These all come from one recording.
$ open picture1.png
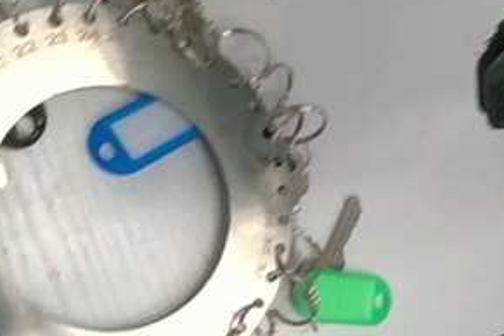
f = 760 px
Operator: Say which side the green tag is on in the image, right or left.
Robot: right
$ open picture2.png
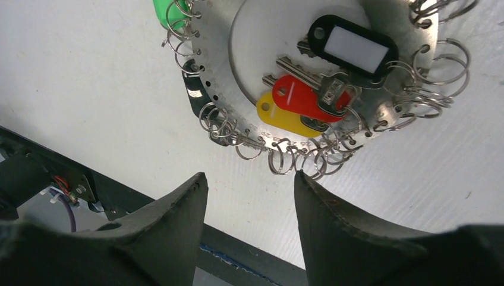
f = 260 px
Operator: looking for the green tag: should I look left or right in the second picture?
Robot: left
